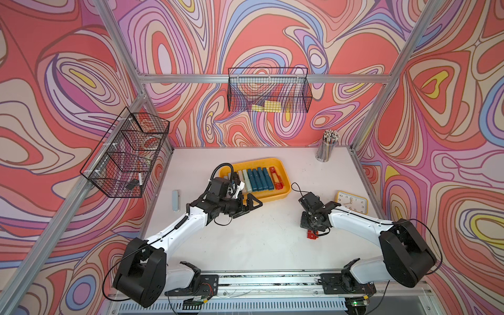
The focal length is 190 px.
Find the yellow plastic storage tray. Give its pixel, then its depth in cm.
(282, 166), 105.7 cm
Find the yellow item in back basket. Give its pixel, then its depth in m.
(268, 104), 0.925 m
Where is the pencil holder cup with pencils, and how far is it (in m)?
(330, 137), 1.026 m
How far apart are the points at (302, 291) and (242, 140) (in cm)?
85.5
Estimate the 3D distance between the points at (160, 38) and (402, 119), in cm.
110.5
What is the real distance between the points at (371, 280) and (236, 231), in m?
0.536
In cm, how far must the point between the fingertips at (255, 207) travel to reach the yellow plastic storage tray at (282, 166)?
34.1
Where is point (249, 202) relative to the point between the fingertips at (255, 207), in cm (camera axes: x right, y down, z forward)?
-2.3, -3.8, -9.2
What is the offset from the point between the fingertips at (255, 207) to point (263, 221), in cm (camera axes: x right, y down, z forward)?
4.0, 9.0, 11.7
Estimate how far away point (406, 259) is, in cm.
43.1
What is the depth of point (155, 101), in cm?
101.5
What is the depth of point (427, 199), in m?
0.738
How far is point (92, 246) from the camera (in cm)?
67.0
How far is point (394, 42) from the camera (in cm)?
82.3
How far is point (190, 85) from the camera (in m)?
0.962
